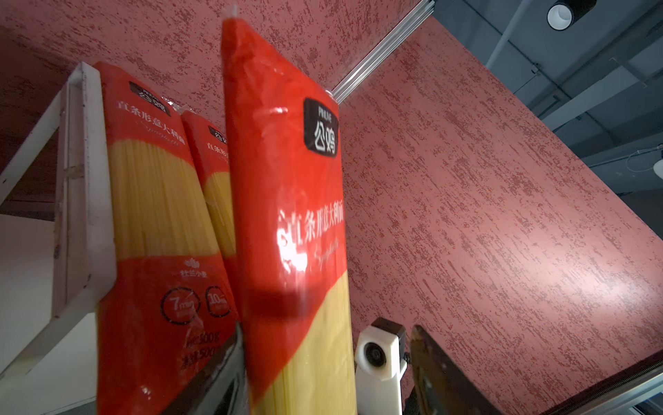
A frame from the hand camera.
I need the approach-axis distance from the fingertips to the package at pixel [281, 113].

2.0 cm along the approach axis.

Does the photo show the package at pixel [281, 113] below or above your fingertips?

In the photo, the package at pixel [281, 113] is above the fingertips.

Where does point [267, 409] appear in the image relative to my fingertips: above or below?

In the image, point [267, 409] is below the fingertips.

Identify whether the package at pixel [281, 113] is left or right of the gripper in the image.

I'd say left.

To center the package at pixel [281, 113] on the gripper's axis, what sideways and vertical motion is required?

Go 1.6 cm to the left and 7.9 cm up.

